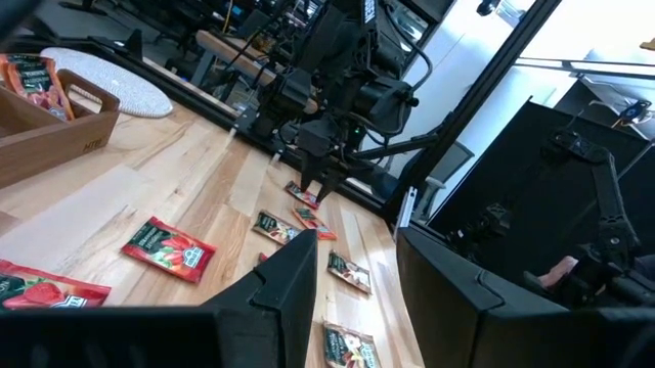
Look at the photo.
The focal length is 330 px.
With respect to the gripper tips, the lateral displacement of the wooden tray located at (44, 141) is 271 mm to the left.
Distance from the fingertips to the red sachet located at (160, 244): 283 mm.
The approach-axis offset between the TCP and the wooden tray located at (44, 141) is 198 mm.
